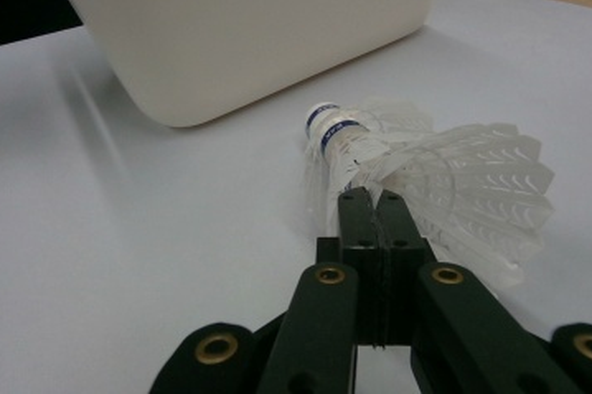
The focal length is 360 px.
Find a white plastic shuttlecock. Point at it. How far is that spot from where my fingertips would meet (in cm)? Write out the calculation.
Where the fingertips would meet: at (365, 216), depth ~ 11.2 cm
White plastic shuttlecock: at (467, 175), depth ~ 13.9 cm
Ahead = object depth - fingertip depth = 13.9 - 11.2 = 2.7 cm
Right of the fingertips ~ 4.2 cm
Down from the fingertips ~ -1.4 cm
Total distance = sqrt(ahead**2 + right**2 + down**2) = sqrt(2.7**2 + 4.2**2 + (-1.4)**2) = 5.2 cm
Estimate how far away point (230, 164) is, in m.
0.206
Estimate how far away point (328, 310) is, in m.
0.063
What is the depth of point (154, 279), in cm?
15.5
